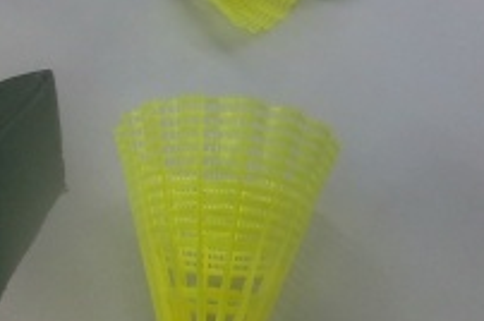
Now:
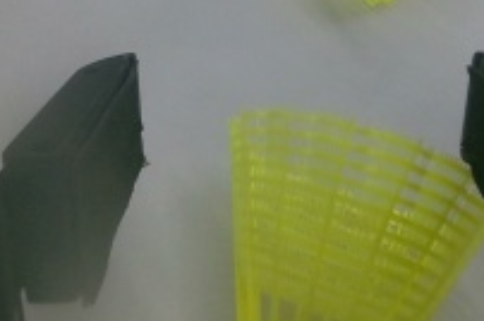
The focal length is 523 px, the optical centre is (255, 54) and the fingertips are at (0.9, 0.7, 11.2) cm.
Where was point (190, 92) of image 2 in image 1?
[102, 127]
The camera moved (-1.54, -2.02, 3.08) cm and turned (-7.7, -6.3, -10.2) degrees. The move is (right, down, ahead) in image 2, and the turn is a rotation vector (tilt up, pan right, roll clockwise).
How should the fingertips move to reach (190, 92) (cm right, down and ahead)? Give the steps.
Same point in image 1: (102, 127)
Lens distortion: small
Corrected for the turn = (102, 127) rotated by (7.7, 6.3, 10.2) degrees = (159, 33)
Disparity in y = 33 - 92 = -59 px
Pixels from centre = 33 - 54 = -21 px
Depth = (focal length * move down - pixels from centre * move ahead) / disparity = (523 * (-2.02) - (-21) * 3.08) / (-59) = (-1056.46 - (-64.68)) / (-59) = -991.78 / (-59) = 16.8 cm
Right of the camera = (x - centre x) * depth / focal length = (190 - 255) * 16.8 / 523 = -2.1 cm
Down from the camera = (y - centre y) * depth / focal length = (92 - 54) * 16.8 / 523 = 1.2 cm
Offset = (right, down, depth) - fingertips = (-2.1, 1.2, 16.8) - (0.9, 0.7, 11.2) = (-3.0, 0.5, 5.6) cm
Would closing now pinch that exact spot? no
